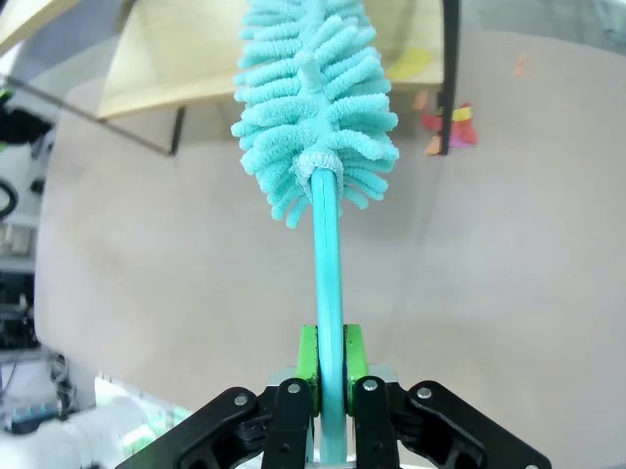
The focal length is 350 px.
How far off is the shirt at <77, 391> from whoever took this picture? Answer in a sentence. I don't see any shirt in this image.
Find the teal fluffy duster. Give the pixel, then the depth in centimetres. <315, 82>, 13.9 cm
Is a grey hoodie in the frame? nope
